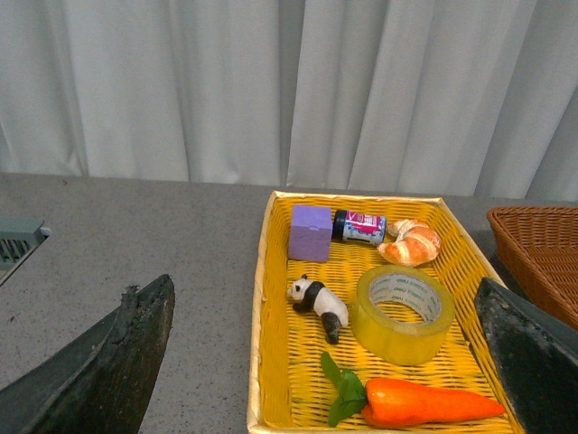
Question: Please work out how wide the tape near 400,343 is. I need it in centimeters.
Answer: 9.9

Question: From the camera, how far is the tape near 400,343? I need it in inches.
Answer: 14.8

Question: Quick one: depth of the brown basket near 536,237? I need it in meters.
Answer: 0.587

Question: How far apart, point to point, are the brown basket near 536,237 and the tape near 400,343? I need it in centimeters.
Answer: 37.3

